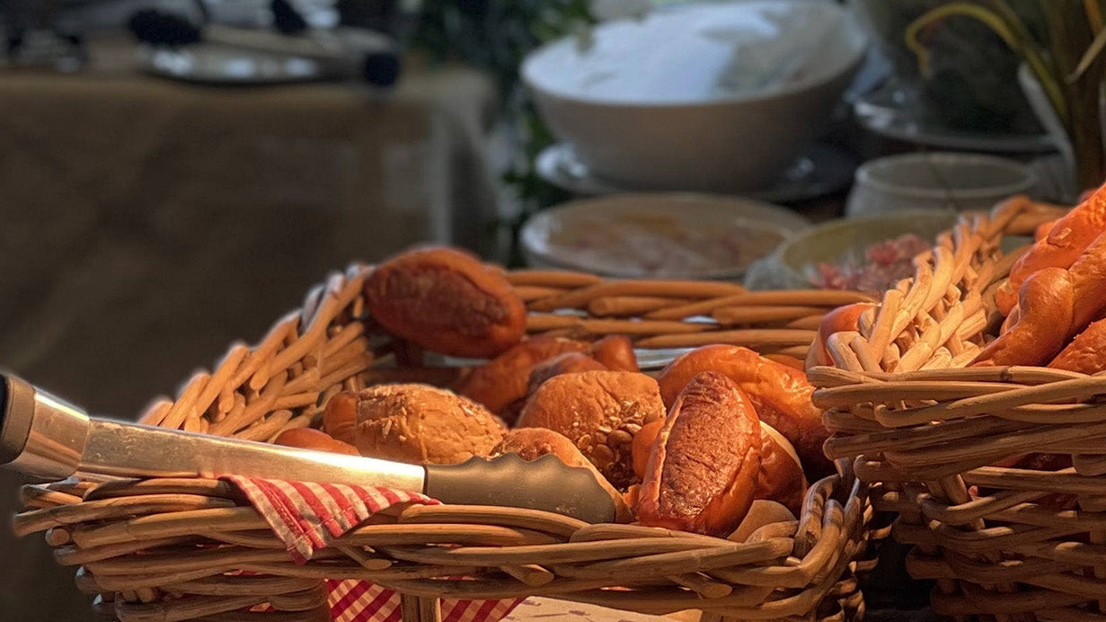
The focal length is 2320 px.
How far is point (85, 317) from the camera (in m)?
2.663
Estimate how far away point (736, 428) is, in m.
1.067
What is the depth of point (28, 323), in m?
2.686
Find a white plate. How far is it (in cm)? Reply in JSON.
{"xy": [790, 185], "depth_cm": 217.4}
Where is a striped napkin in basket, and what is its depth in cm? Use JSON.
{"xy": [357, 597], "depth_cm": 104.8}
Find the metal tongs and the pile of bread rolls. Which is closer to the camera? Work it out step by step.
Metal tongs: pixel (158, 450), depth ≈ 101.0 cm
Pile of bread rolls: pixel (579, 404), depth ≈ 115.5 cm
Comparison: 101.0 < 115.5
Closer to the camera: metal tongs
